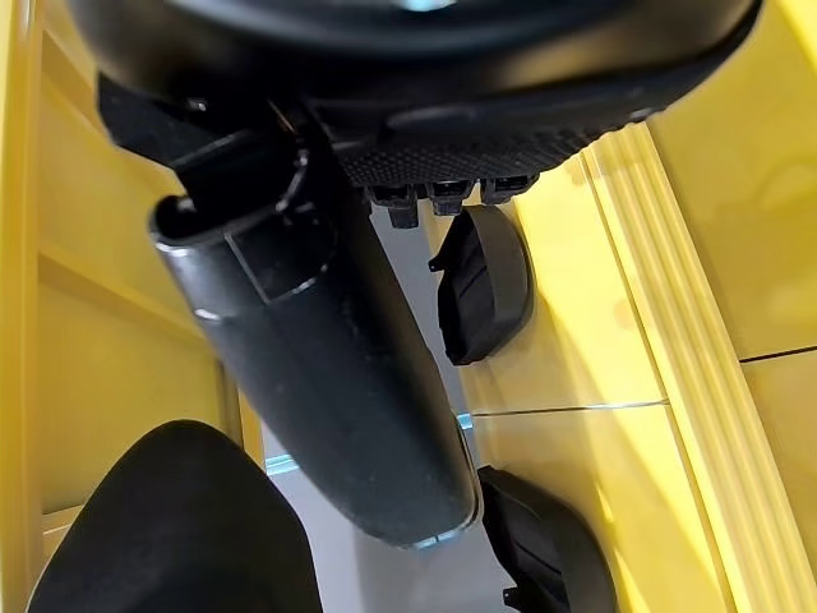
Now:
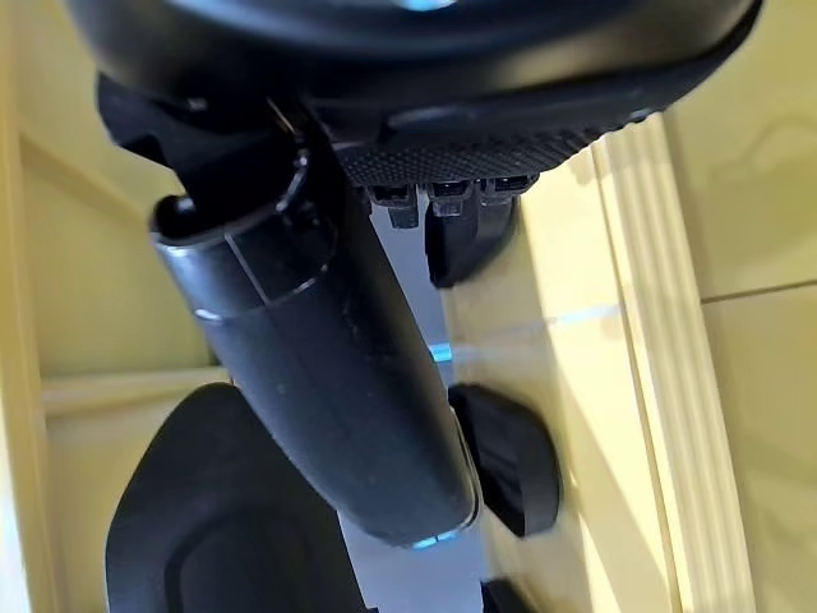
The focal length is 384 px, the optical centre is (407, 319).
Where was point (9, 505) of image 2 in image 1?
out of view
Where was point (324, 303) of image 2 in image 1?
on the gripper
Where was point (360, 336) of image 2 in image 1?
on the gripper
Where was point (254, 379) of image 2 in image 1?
on the gripper
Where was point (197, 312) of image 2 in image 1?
on the gripper
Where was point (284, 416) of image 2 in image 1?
on the gripper
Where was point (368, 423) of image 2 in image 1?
on the gripper
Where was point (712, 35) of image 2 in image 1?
on the gripper
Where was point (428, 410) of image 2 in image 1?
on the gripper
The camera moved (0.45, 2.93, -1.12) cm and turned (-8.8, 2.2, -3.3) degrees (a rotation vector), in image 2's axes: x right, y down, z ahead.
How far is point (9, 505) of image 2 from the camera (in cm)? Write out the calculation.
Match in image 1: out of view, so can't triangulate
Depth ≈ 17.7 cm
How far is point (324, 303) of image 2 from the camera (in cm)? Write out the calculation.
Match in image 1: it moves with the camera, so can't triangulate
Depth ≈ 5.8 cm
